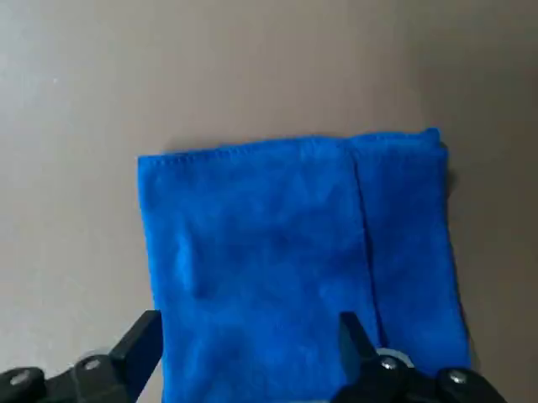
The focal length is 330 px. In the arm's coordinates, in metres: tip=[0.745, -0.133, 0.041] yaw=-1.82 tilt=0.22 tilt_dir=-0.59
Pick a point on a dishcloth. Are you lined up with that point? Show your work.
Dishcloth: pixel (270, 260)
Spot straight below the gripper: (251, 309)
Error right in the image ≈ 0.010 m
Error up in the image ≈ 0.025 m
Image right, in the arm's axes = (cos(yaw), sin(yaw)) = (cos(-1.82), sin(-1.82)) = (-0.247, -0.969)
Image up, in the arm's axes = (-sin(yaw), cos(yaw)) = (0.969, -0.247)
Move = error right × image right + error up × image up = 0.010 × (-0.247, -0.969) + 0.025 × (0.969, -0.247) = (0.022, -0.016) m
Goal = tip + move = (0.745, -0.133) + (0.022, -0.016) = (0.767, -0.149) m
Length of the move = √(0.022² + (-0.016)²) = 0.027 m
Lined up (within 0.02 m)? 0.027 ≥ 0.02, so no
